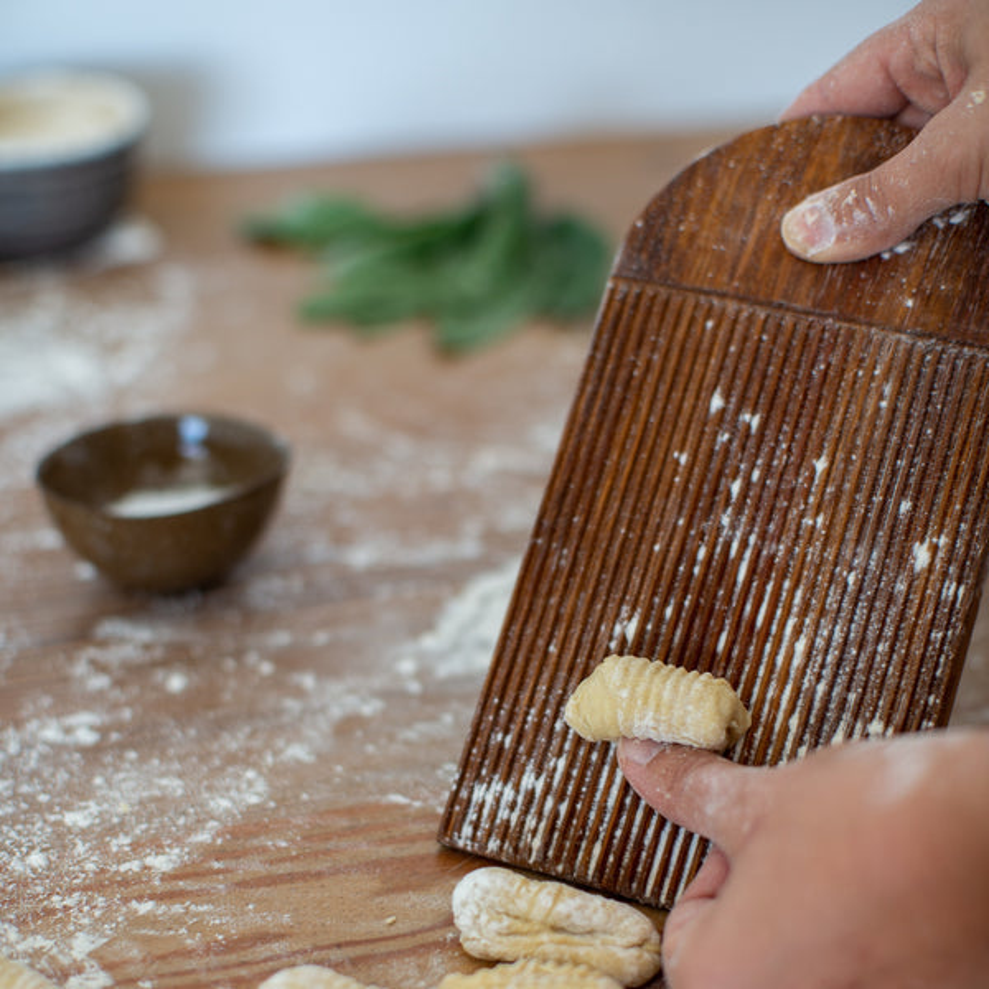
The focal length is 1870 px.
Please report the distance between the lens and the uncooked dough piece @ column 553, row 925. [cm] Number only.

40.5

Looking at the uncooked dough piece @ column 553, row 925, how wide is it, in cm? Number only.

1.7

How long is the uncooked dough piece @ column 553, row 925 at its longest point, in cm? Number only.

4.6

